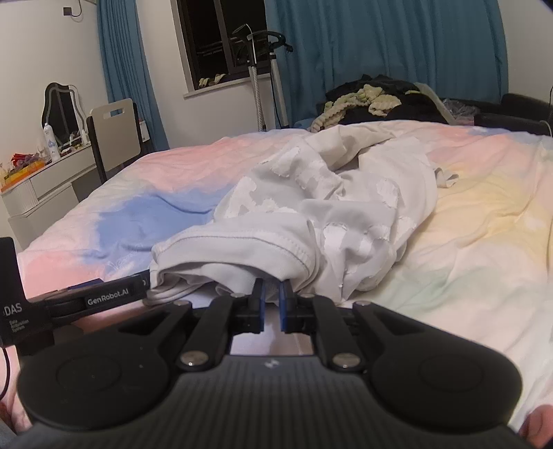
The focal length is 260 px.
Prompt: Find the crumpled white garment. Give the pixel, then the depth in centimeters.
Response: 332,214, 20 cm

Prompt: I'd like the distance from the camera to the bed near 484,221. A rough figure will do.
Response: 23 cm

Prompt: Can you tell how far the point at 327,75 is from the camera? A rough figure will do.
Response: 140 cm

